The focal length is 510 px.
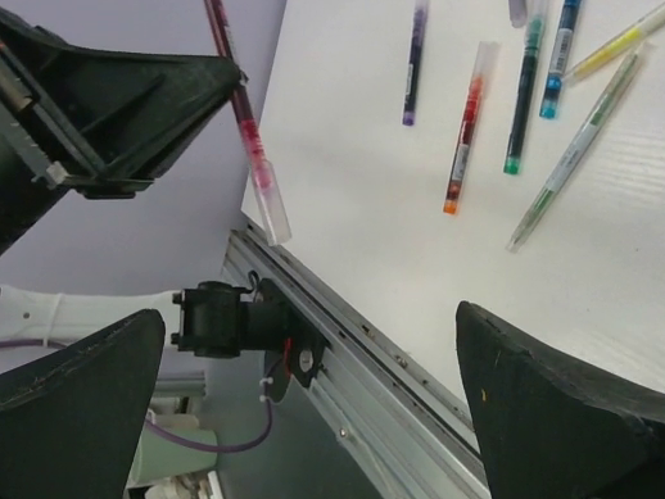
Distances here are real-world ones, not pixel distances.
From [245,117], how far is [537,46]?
0.234 metres

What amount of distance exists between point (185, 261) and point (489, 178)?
24.63 inches

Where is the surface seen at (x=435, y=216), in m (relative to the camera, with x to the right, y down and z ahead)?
(0.091, -0.029, 0.447)

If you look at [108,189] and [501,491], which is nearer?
[501,491]

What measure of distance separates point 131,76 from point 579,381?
0.782 feet

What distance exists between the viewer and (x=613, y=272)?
0.990 feet

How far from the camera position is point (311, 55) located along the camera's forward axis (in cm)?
70.8

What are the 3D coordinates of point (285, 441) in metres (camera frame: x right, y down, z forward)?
(-0.060, 0.245, 0.644)

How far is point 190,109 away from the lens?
246 mm

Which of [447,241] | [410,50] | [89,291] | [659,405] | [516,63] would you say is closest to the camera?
[659,405]

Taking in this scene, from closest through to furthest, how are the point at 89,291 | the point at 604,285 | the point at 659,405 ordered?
1. the point at 659,405
2. the point at 604,285
3. the point at 89,291

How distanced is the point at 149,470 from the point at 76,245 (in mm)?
372

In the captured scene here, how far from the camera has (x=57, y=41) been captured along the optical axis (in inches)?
9.48

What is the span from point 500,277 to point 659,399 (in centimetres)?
30.5

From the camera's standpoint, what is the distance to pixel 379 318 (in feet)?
1.653

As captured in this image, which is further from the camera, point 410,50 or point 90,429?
point 410,50

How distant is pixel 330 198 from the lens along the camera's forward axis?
0.616 m

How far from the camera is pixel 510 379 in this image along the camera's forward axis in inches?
4.16

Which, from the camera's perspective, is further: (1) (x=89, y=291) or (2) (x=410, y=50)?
(1) (x=89, y=291)

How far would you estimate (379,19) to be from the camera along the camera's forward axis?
56.0cm

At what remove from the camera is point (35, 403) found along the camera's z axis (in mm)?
82

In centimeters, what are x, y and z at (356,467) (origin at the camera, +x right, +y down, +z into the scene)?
(2.4, 21.9, 50.6)

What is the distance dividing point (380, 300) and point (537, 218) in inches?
7.64
